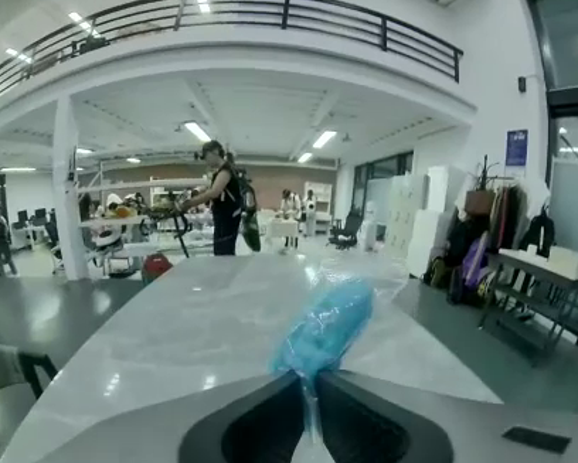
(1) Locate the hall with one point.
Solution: (218, 196)
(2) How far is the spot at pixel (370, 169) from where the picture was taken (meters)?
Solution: 5.16
